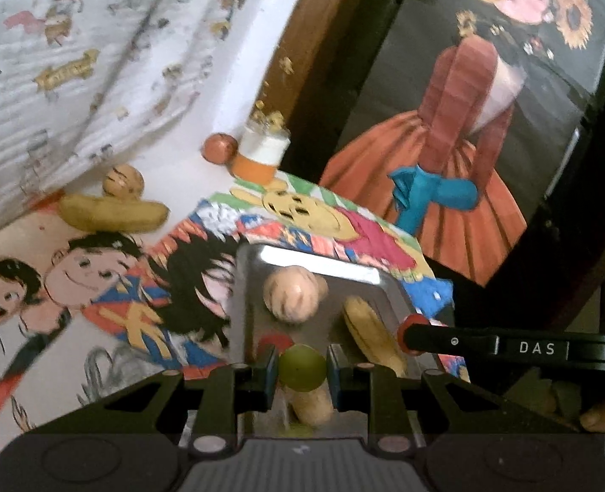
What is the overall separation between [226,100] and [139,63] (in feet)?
1.006

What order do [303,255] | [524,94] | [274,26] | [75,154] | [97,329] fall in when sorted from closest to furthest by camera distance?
[97,329]
[75,154]
[303,255]
[274,26]
[524,94]

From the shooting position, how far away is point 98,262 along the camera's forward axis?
241 millimetres

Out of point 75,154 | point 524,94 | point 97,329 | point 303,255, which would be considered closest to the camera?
point 97,329

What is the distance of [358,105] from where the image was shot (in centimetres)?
73.5

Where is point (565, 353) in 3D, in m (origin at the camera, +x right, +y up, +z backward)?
(0.136, -0.051, -0.113)

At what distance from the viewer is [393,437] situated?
0.187 ft

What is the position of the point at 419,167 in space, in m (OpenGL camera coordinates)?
(0.301, 0.208, -0.762)

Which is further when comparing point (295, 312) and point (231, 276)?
point (231, 276)

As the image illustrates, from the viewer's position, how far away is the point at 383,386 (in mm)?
85

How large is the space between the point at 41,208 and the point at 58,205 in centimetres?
2.4

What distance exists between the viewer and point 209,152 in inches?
21.72

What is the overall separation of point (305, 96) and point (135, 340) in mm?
584

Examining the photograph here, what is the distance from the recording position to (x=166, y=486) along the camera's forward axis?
0.039m

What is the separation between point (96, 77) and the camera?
221mm

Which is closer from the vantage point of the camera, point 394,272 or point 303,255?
point 303,255

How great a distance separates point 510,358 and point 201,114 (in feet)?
1.897

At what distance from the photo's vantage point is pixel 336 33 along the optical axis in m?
0.580

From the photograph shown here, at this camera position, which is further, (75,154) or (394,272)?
(394,272)

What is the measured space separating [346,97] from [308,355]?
74.6 centimetres

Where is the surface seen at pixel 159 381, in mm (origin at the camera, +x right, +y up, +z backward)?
(-44, -40, -82)

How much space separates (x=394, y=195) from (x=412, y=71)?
0.337m

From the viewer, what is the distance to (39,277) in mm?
194
